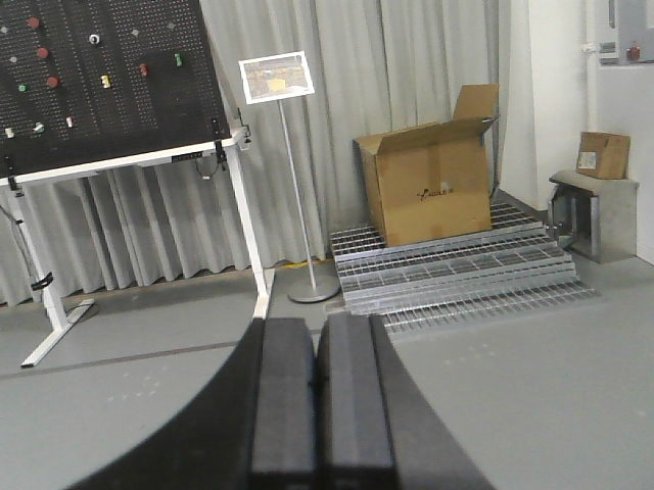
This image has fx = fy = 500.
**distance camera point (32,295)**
2971 millimetres

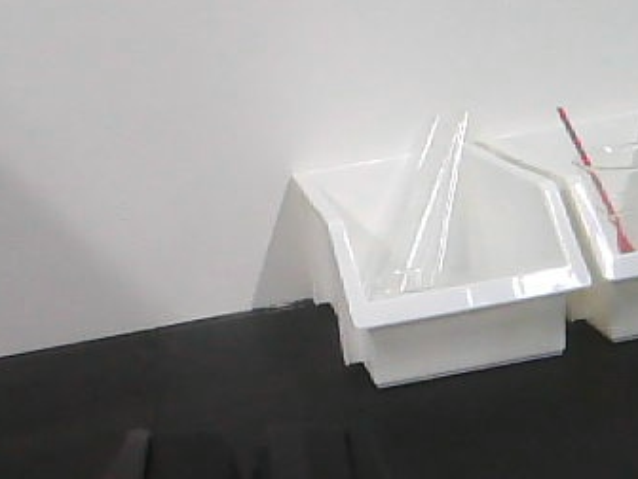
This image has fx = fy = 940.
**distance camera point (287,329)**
745 millimetres

